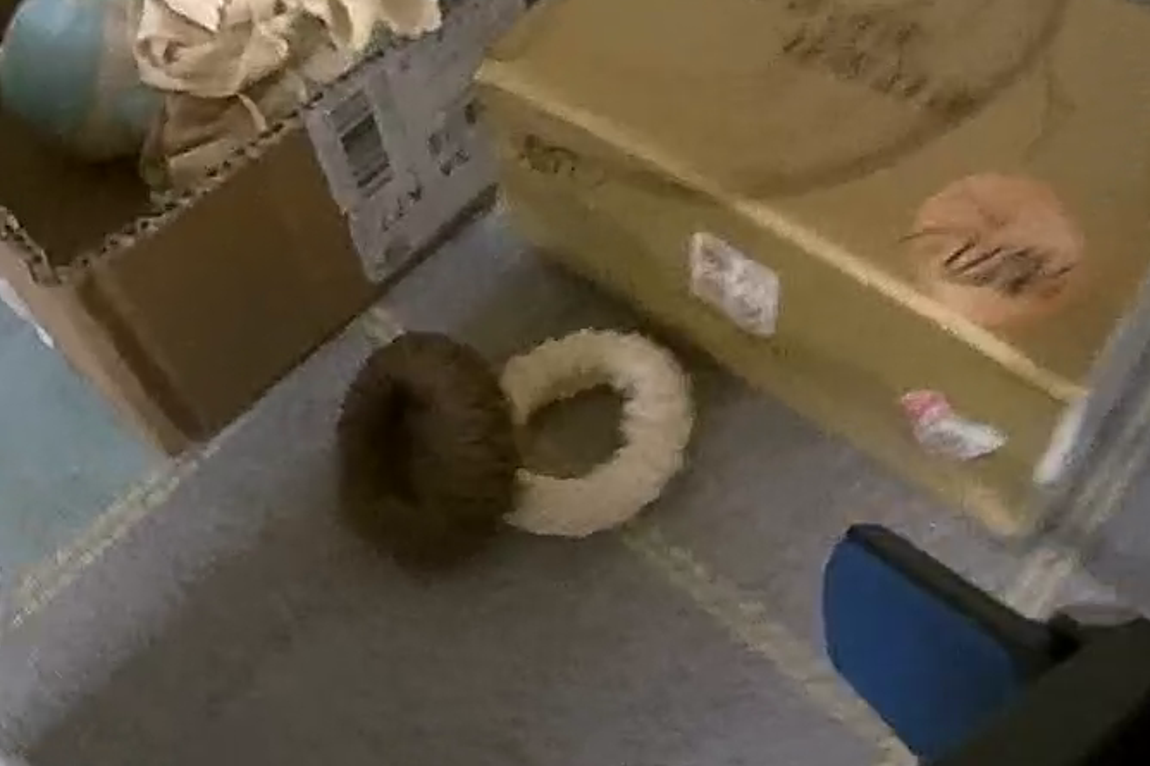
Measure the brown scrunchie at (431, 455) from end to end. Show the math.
Real size ≈ 4.4 cm
Edges: (428, 334), (428, 565)
Size in the image = 565 − 334 = 231 px
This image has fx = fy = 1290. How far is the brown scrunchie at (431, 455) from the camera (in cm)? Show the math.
Distance from the camera = focal length × real size / size in the image = 1290 × 4.4 / 231 = 24.6 cm
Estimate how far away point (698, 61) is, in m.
0.23
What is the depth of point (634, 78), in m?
0.24
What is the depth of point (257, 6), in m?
0.27
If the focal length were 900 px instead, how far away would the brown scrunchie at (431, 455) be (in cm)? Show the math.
Distance from the camera = focal length × real size / size in the image = 900 × 4.4 / 231 = 17.1 cm
